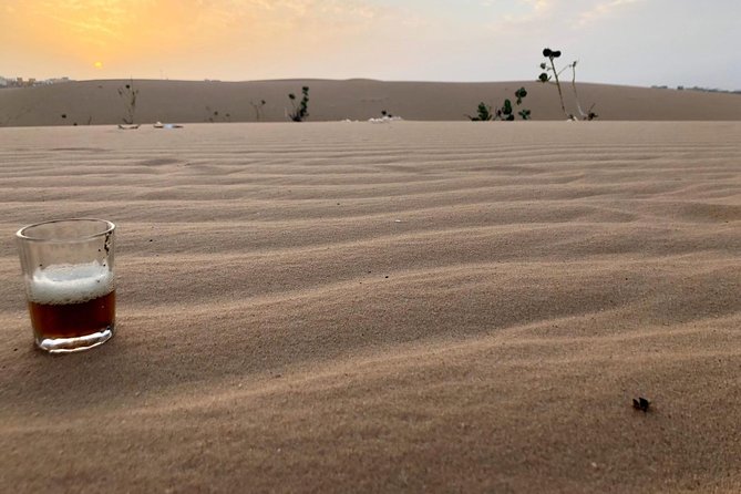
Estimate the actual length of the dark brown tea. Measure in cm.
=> 4.7 centimeters
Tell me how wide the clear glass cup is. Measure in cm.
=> 4.9 centimeters
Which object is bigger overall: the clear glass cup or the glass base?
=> The clear glass cup
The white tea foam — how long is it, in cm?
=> 4.7 centimeters
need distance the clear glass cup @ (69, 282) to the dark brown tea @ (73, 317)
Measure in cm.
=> 2.0 centimeters
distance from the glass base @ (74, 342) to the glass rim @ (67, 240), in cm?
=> 5.8 centimeters
